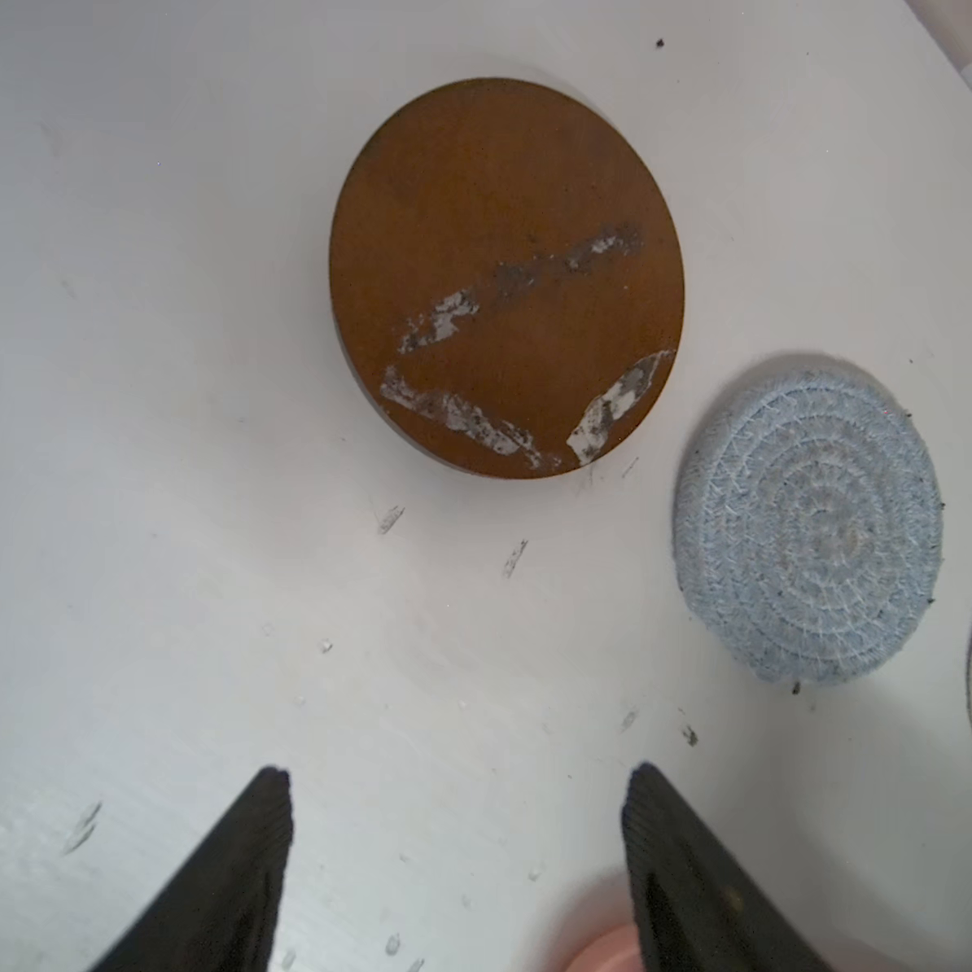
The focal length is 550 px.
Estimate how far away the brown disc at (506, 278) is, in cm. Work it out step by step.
Physical size: about 11.0 cm
Edge pixels: (506, 80), (506, 477)
Apparent size = 477 - 80 = 397 px
Depth = focal length * physical size / apparent size = 550 * 11.0 / 397 = 15.2 cm
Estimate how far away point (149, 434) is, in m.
0.147
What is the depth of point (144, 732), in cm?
14.5
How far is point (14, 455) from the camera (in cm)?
14.0
